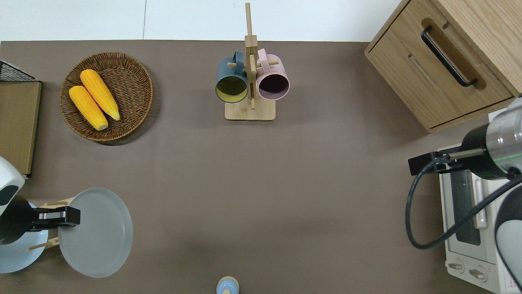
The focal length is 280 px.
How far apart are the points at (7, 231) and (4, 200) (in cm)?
5.9
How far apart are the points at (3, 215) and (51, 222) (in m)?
0.106
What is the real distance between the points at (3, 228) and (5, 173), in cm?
8.3
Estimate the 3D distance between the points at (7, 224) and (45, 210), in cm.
5.9
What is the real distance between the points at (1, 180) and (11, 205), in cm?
6.1
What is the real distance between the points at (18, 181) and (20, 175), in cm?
0.9
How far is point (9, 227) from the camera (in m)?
0.405
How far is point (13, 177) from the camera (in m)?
0.377
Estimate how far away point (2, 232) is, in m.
0.398
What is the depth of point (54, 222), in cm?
49.7
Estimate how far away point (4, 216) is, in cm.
39.6
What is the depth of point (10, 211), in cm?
40.6
